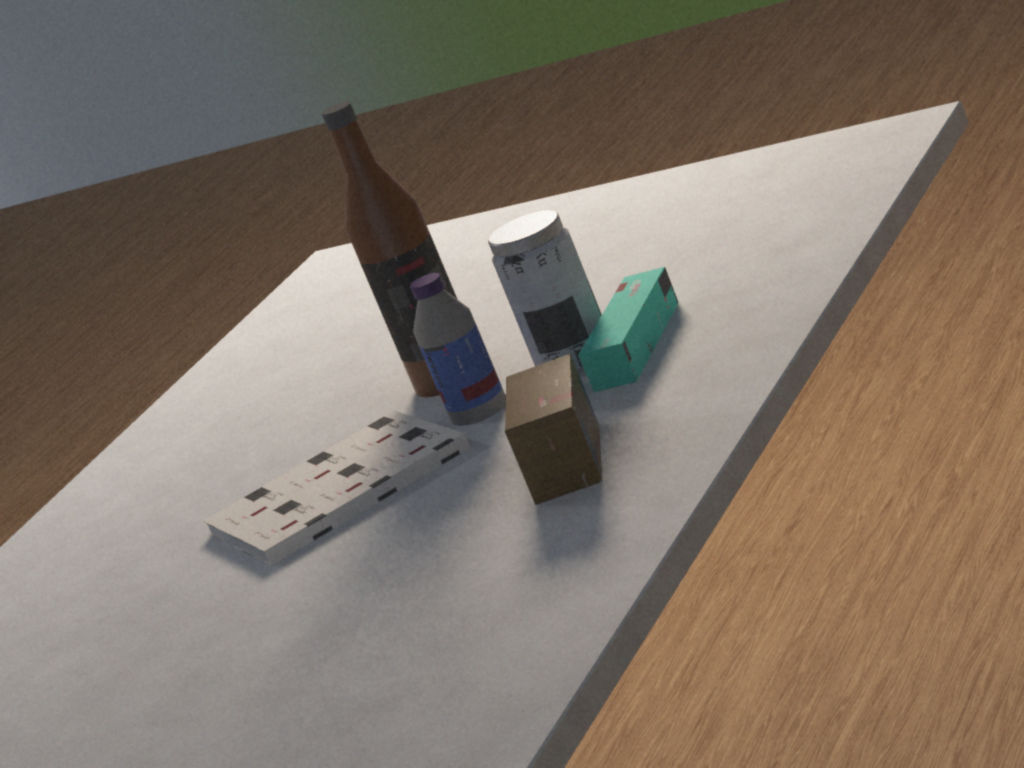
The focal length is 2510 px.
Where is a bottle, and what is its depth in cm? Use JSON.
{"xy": [386, 240], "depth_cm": 244.3}
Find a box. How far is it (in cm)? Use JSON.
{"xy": [629, 329], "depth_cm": 234.3}
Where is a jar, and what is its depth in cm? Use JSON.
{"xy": [545, 286], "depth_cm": 237.4}
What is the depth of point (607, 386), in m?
2.34
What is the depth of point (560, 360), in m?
2.24
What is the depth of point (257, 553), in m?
2.28
